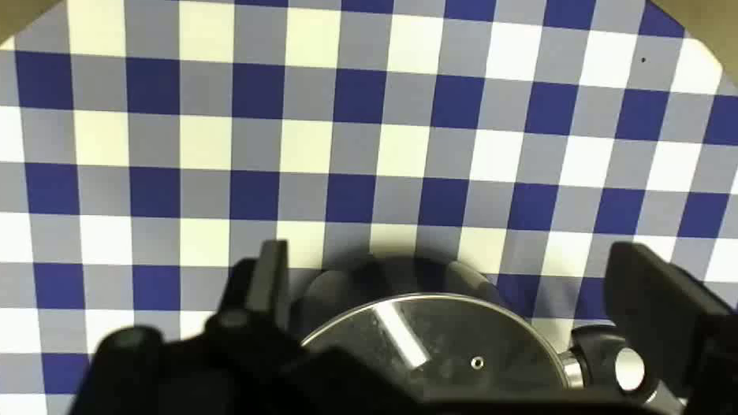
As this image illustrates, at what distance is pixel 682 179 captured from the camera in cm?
53.0

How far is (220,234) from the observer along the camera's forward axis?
483 millimetres

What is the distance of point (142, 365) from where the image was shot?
0.326 ft

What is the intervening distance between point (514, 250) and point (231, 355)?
452 millimetres

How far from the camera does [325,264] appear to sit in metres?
0.505

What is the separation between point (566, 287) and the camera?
55.0 cm

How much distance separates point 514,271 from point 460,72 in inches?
7.47

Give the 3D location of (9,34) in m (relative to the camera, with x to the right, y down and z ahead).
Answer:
(-0.686, -0.331, 1.062)

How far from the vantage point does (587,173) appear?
0.515 m

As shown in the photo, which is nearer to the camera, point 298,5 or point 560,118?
point 298,5

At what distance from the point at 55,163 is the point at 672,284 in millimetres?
444

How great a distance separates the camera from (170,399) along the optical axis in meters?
0.107

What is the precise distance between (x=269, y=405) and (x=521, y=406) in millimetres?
42

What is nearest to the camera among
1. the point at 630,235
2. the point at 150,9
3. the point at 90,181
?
the point at 150,9

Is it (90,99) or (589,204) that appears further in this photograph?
(589,204)

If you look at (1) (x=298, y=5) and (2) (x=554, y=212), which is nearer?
(1) (x=298, y=5)

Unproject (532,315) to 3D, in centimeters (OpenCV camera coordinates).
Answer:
(15.3, 10.1, 55.5)

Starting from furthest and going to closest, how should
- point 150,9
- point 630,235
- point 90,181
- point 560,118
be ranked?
1. point 630,235
2. point 560,118
3. point 90,181
4. point 150,9

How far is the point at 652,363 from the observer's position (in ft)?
0.457

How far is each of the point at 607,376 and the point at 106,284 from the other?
0.412 m

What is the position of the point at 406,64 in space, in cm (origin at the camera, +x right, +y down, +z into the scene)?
(2.9, -11.3, 45.9)

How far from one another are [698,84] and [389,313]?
1.088 ft

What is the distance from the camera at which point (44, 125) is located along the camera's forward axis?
17.01 inches
